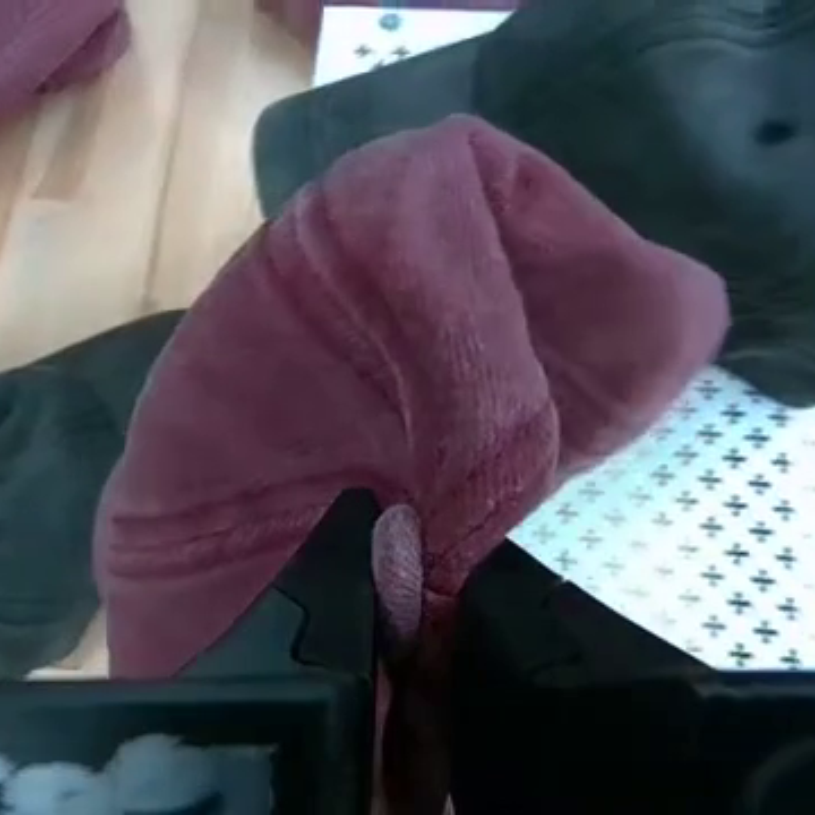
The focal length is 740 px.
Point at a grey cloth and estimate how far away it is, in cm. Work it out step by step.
Pixel: (16, 431)
Edge pixels: (36, 360), (95, 612)
Span in pixels = √((95 − 36)² + (612 − 360)²) = 259 px
True span ≈ 13.6 cm
Distance = focal length × true span / span in pixels = 740 × 13.6 / 259 = 38.9 cm
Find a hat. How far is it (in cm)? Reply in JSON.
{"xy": [732, 112], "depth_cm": 19.3}
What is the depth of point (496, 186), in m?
0.108
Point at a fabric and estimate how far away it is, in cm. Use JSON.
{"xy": [444, 336], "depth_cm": 9.3}
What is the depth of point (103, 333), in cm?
43.8
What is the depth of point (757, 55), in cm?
19.5
